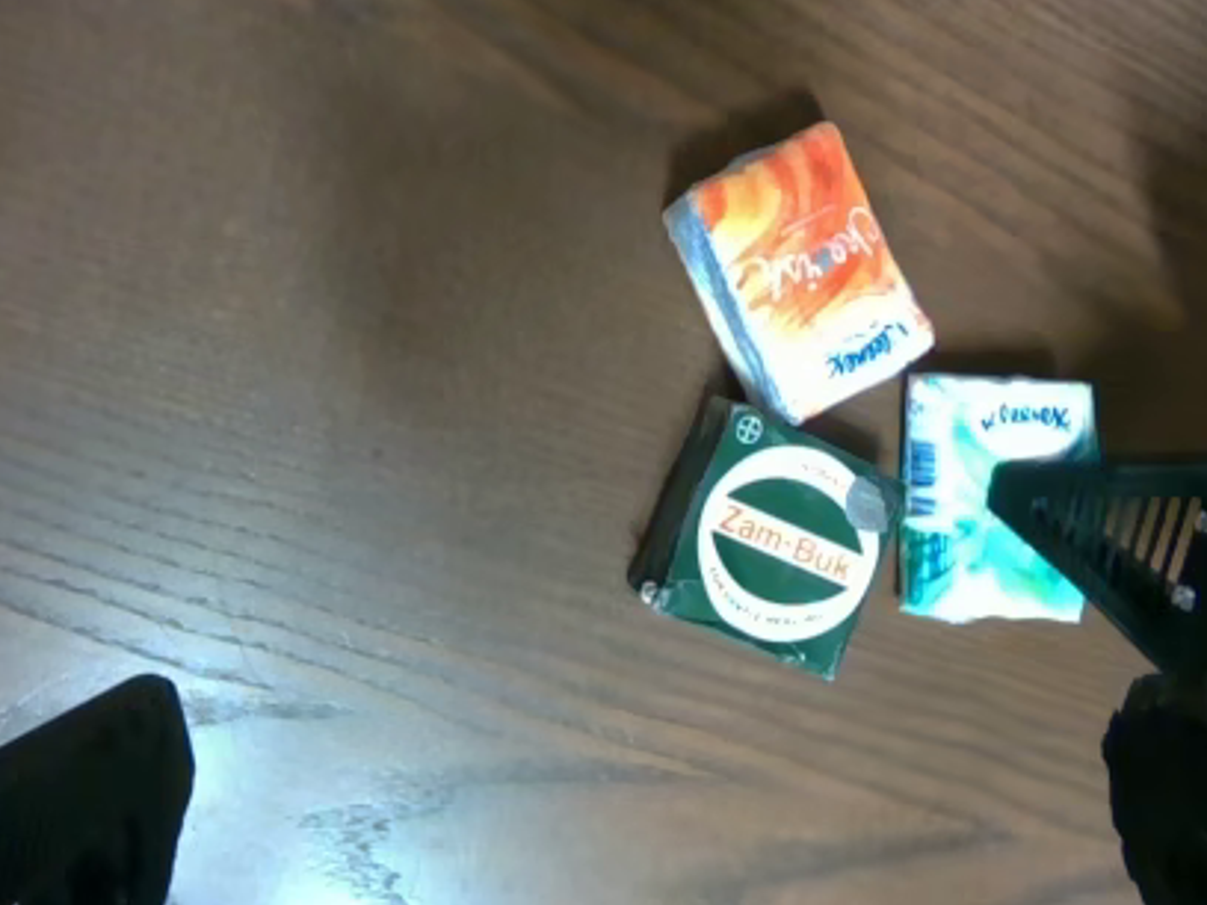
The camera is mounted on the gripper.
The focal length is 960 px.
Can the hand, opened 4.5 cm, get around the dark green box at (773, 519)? No.
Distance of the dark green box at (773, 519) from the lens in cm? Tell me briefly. Approximately 27.3 cm.
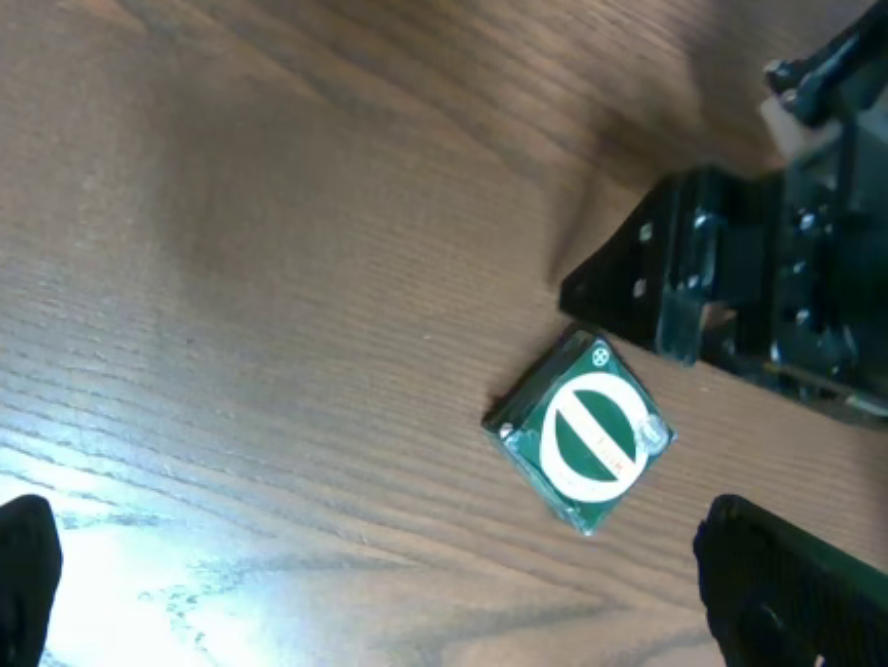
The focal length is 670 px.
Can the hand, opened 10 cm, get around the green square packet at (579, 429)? Yes.
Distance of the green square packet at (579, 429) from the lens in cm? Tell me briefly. Approximately 28.9 cm.
